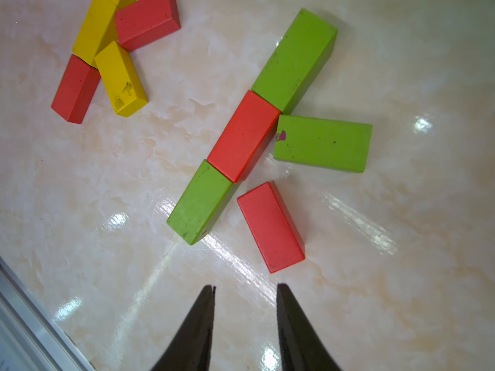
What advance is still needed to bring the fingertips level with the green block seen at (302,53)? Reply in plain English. Roughly 11.3 centimetres ahead of the tips.
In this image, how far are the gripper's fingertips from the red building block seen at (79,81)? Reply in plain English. My estimate: 26.6 centimetres.
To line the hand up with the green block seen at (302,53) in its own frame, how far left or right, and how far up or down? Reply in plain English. Shift 4.2 centimetres to the right and 9.7 centimetres up.
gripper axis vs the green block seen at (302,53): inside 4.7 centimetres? no
